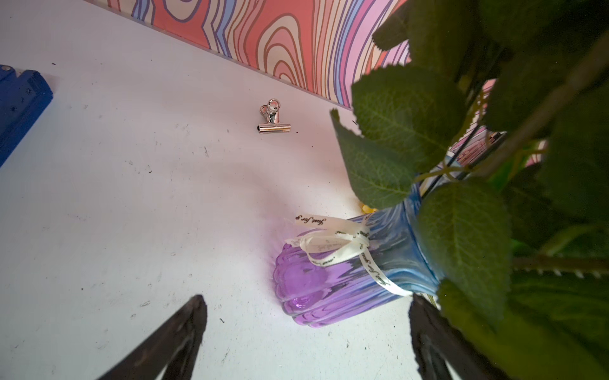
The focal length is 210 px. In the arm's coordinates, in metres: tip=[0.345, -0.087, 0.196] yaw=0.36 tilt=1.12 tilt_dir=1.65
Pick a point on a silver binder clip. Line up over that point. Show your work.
Silver binder clip: pixel (269, 110)
Spot straight below the gripper: (220, 323)
Error right in the image: about 0.017 m
Error up in the image: about 0.310 m
Image right, in the arm's axes = (cos(yaw), sin(yaw)) = (cos(0.36), sin(0.36)) = (0.936, 0.352)
Image up, in the arm's axes = (-sin(yaw), cos(yaw)) = (-0.352, 0.936)
Move = error right * image right + error up * image up = 0.017 * (0.936, 0.352) + 0.310 * (-0.352, 0.936) = (-0.093, 0.296) m
New position = tip + move = (0.345, -0.087) + (-0.093, 0.296) = (0.252, 0.209) m
Length of the move = sqrt((-0.093)^2 + 0.296^2) = 0.310 m
Lined up already (within 0.02 m)? 0.310 >= 0.02, so no
